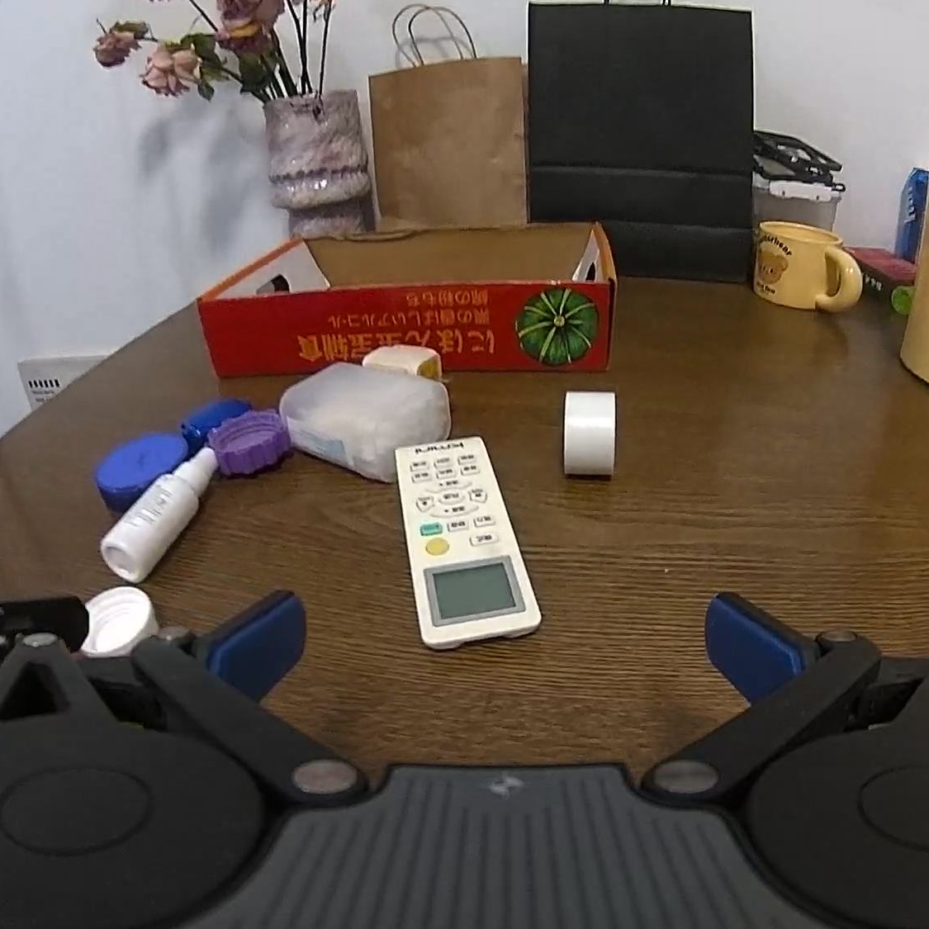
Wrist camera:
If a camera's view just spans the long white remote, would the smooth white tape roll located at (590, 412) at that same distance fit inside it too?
yes
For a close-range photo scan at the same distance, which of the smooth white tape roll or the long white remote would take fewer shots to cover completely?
the smooth white tape roll
